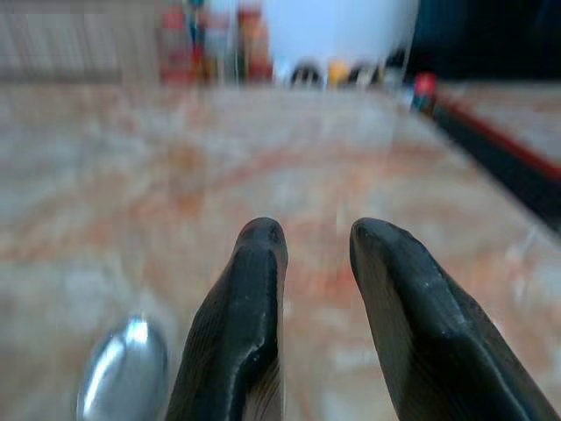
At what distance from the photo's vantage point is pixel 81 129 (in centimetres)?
49.2

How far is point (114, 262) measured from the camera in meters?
0.247

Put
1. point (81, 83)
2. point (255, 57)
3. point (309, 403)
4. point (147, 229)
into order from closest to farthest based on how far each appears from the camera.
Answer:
1. point (309, 403)
2. point (147, 229)
3. point (81, 83)
4. point (255, 57)

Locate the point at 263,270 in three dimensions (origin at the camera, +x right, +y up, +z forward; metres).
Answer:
(-0.003, -0.012, 0.068)

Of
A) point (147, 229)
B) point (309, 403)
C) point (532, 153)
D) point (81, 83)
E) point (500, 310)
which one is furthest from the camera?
point (81, 83)

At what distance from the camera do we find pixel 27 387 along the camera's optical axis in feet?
0.555

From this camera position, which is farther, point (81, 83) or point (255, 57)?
point (255, 57)

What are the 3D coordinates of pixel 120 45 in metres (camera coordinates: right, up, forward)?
(-0.407, 0.409, 0.898)

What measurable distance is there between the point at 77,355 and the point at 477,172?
0.408 metres

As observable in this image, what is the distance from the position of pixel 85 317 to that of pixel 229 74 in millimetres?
1036

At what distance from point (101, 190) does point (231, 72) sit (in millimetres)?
890

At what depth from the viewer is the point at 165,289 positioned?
22.5 centimetres

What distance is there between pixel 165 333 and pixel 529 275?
9.66 inches

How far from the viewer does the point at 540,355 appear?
0.195m

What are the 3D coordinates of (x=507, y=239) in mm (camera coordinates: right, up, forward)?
(184, -26, 287)

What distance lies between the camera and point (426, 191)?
13.84 inches

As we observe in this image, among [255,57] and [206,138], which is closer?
[206,138]

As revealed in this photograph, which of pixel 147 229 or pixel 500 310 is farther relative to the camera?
pixel 147 229

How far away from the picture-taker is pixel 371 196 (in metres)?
0.338

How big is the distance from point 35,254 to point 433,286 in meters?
0.278

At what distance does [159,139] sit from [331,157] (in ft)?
0.740

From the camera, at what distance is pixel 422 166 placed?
0.407 meters

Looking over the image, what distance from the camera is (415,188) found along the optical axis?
1.175 feet
